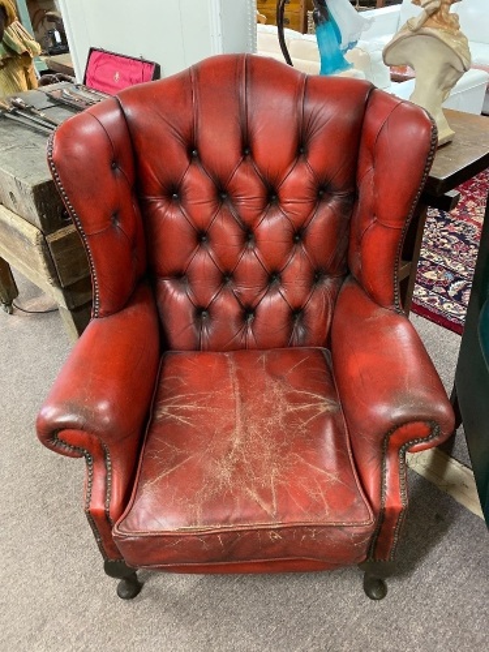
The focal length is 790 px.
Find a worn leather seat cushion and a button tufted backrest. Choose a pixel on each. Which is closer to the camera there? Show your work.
Worn leather seat cushion: pixel (245, 466), depth: about 145.0 cm
Button tufted backrest: pixel (230, 201), depth: about 167.4 cm
Depths: 145.0 < 167.4
Closer to the camera: worn leather seat cushion
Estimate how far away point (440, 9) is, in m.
1.60
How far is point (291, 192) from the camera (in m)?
1.64
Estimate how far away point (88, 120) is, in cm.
151.1
